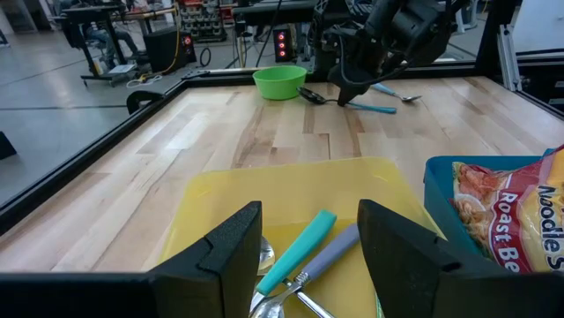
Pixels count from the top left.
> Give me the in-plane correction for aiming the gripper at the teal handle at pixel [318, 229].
Right: 2.1 cm; down: 9.2 cm.
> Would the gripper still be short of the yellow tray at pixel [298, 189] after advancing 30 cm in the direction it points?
No.
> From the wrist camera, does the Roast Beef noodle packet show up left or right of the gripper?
Right.
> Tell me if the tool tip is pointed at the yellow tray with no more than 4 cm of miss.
No.
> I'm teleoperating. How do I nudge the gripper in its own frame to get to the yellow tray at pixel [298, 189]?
Right: 0.2 cm; down: 6.2 cm; forward: 14.9 cm.
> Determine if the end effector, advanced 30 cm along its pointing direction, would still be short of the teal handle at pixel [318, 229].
No.
